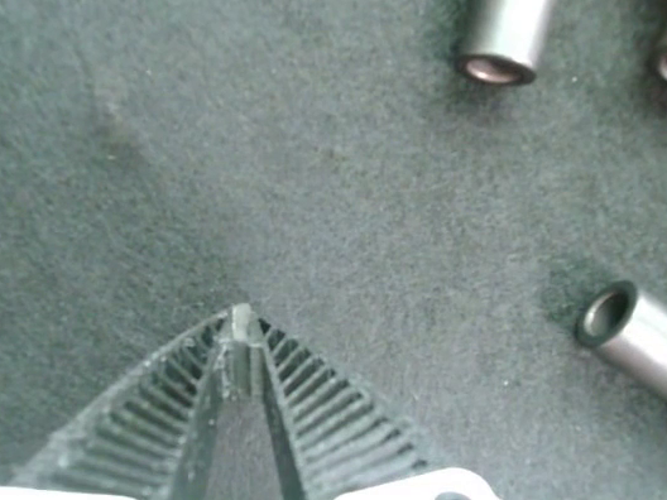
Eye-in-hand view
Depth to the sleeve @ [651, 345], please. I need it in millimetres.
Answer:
Roughly 123mm
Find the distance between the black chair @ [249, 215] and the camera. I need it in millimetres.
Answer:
I don't see the black chair anywhere in the frame.
